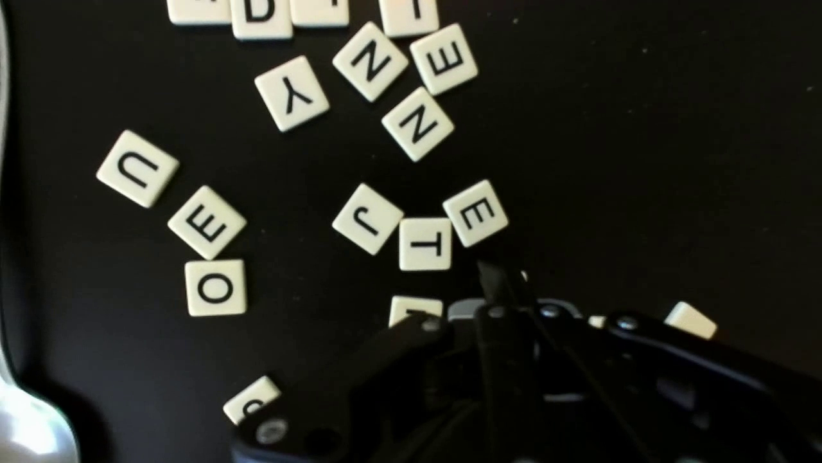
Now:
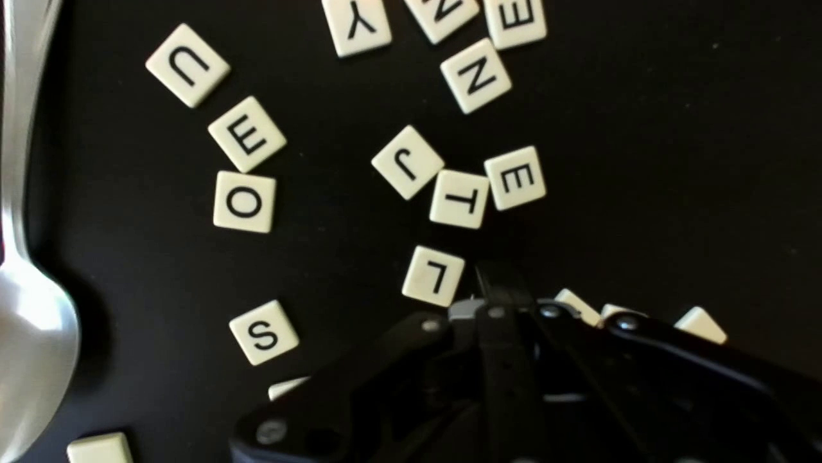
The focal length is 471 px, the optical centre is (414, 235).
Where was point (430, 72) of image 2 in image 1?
[373, 129]
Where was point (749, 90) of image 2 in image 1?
[688, 86]
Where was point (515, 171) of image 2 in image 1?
[474, 207]
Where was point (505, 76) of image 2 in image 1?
[445, 119]
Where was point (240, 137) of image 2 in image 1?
[200, 227]
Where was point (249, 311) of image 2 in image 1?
[240, 392]
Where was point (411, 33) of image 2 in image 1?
[348, 96]
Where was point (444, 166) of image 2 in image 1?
[404, 215]
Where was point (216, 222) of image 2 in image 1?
[191, 313]
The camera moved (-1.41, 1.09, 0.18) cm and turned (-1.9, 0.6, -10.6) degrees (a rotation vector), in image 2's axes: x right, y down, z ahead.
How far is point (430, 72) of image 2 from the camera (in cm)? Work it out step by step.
Match in image 1: (373, 129)
Lens distortion: small
Corrected for the turn = (373, 129) rotated by (1.9, -0.6, 10.6) degrees = (390, 106)
Disparity in x = 390 - 430 = -40 px
Pixels from centre = 390 - 414 = -24 px
Depth = (focal length * move right - pixels from centre * move ahead) / disparity = (471 * (-1.41) - (-24) * 0.18) / (-40) = (-664.11 - (-4.32)) / (-40) = -659.79 / (-40) = 16.5 cm
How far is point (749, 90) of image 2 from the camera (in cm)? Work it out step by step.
Match in image 1: (688, 86)
Lens distortion: small
Corrected for the turn = (688, 86) rotated by (1.9, -0.6, 10.6) degrees = (708, 123)
Disparity in x = 708 - 749 = -41 px
Pixels from centre = 708 - 414 = 294 px
Depth = (focal length * move right - pixels from centre * move ahead) / disparity = (471 * (-1.41) - 294 * 0.18) / (-41) = (-664.11 - 52.92) / (-41) = -717.03 / (-41) = 17.5 cm
